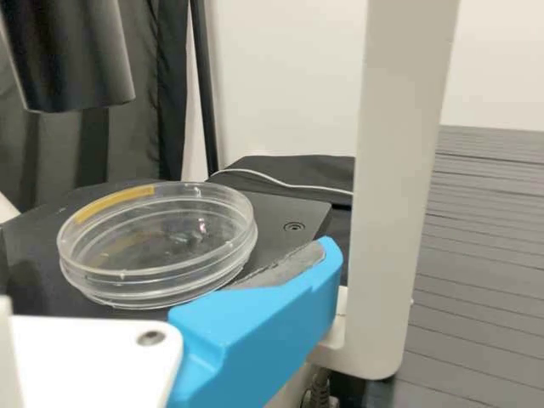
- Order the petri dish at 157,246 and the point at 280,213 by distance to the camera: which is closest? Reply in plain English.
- The petri dish, I think.
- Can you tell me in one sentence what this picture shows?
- A clear petri dish with a strip of yellow tape on its side sits on a dark surface, with a blue and white gripper in the foreground.
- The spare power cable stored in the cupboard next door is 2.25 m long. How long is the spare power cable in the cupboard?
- 2.25 m
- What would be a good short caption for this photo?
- Robot gripper beside a petri dish
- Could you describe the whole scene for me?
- A clear, round petri dish with yellow tape on its rim rests on a dark surface, below a black cylindrical object at the upper left. A bright blue gripper finger and white parts fill the foreground, with a tall white post to the right. Behind them are dark fabric, a pale wall and a thin white cable, and a grey surface with parallel lines lies on the right.
